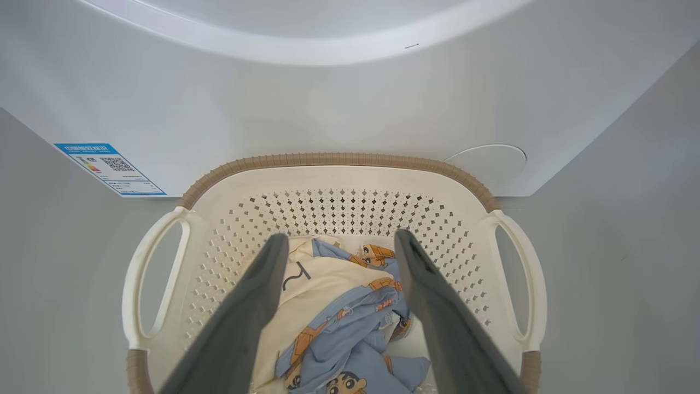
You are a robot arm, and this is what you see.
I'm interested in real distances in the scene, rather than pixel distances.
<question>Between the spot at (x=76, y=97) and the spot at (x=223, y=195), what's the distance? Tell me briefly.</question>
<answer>About 147 millimeters, straight-line.</answer>
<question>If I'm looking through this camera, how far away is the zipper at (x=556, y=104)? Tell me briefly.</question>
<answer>I don't see the zipper anywhere in the frame.</answer>
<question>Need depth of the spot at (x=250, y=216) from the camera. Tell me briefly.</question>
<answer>Somewhere near 316 millimeters.</answer>
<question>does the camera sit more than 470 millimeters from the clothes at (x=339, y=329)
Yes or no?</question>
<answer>no</answer>
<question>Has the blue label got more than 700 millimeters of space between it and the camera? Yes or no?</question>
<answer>no</answer>
